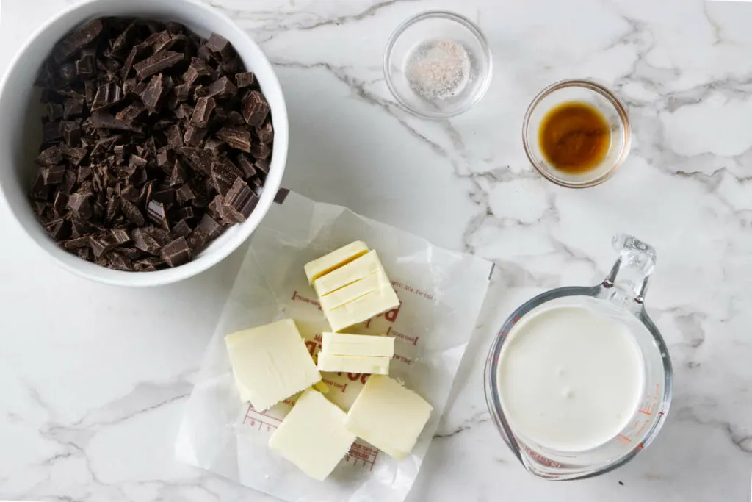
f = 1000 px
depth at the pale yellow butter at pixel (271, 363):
514 millimeters
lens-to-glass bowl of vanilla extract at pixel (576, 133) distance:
540 millimeters
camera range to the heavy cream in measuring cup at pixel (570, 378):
486 millimeters
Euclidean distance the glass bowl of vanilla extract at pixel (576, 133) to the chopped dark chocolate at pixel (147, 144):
227 millimeters
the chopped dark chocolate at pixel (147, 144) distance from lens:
483 millimeters
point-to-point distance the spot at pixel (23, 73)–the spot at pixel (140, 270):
107 millimeters
